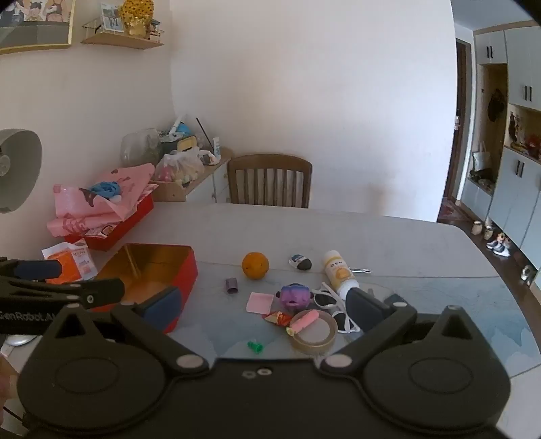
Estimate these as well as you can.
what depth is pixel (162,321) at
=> It's 4.0in away.
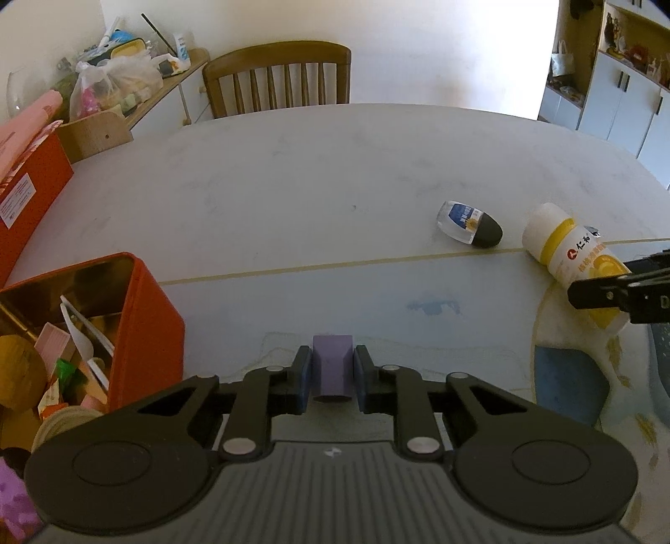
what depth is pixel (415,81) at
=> It's 36.1in away.
